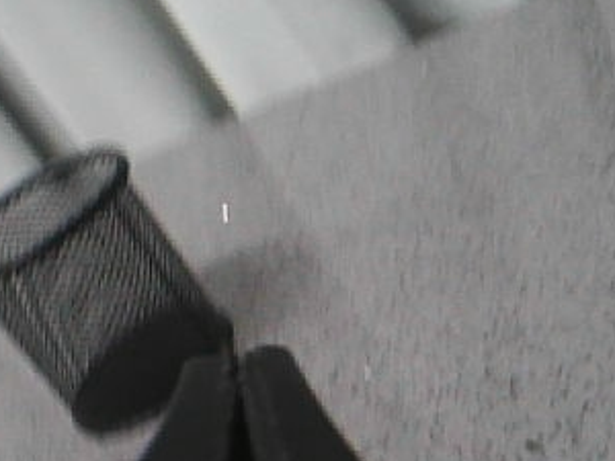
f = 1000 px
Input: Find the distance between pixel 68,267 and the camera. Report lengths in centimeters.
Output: I'd estimate 38.6 cm.
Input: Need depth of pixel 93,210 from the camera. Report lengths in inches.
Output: About 15.1 in from the camera.
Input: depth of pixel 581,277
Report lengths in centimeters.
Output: The camera is 36.8 cm from pixel 581,277.
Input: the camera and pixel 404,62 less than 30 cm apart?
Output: no
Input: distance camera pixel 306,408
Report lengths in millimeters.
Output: Roughly 97 mm from the viewpoint.
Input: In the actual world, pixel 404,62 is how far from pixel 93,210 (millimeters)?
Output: Around 282 mm.
